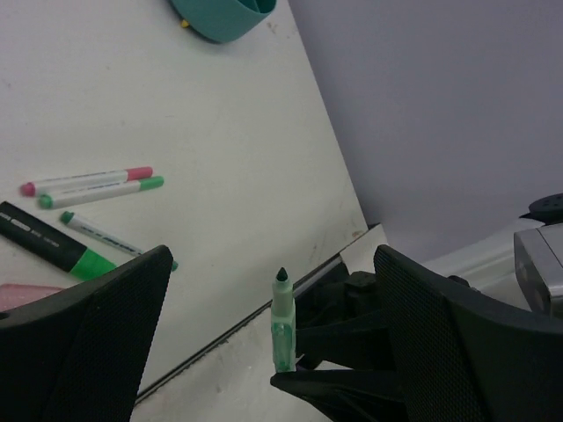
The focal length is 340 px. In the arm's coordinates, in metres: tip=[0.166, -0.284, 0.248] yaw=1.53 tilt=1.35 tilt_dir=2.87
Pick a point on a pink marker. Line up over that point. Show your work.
Pink marker: at (38, 188)
Going straight down, the gripper lands at: (77, 315)
Gap right in the picture ≈ -0.057 m
Gap up in the picture ≈ 0.100 m
Picture right, in the arm's axes = (cos(yaw), sin(yaw)) = (cos(1.53), sin(1.53)) = (0.041, 0.999)
Picture up, in the arm's axes = (-sin(yaw), cos(yaw)) = (-0.999, 0.041)
Move = gap right · picture right + gap up · picture up = -0.057 · (0.041, 0.999) + 0.100 · (-0.999, 0.041) = (-0.102, -0.053) m
Target = tip + move = (0.166, -0.284) + (-0.102, -0.053) = (0.064, -0.337) m
Length of the move = √((-0.102)² + (-0.053)²) = 0.115 m
Lined up before the move (within 0.02 m)? 0.115 ≥ 0.02, so no
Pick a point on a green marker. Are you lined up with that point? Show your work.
Green marker: at (282, 287)
Going straight down, the gripper lands at: (77, 315)
Gap right in the picture ≈ 0.026 m
Gap up in the picture ≈ -0.002 m
Picture right, in the arm's axes = (cos(yaw), sin(yaw)) = (cos(1.53), sin(1.53)) = (0.041, 0.999)
Picture up, in the arm's axes = (-sin(yaw), cos(yaw)) = (-0.999, 0.041)
Move = gap right · picture right + gap up · picture up = 0.026 · (0.041, 0.999) + (-0.002) · (-0.999, 0.041) = (0.003, 0.026) m
Target = tip + move = (0.166, -0.284) + (0.003, 0.026) = (0.169, -0.258) m
Length of the move = √(0.003² + 0.026²) = 0.026 m
Lined up (within 0.02 m)? 0.026 ≥ 0.02, so no
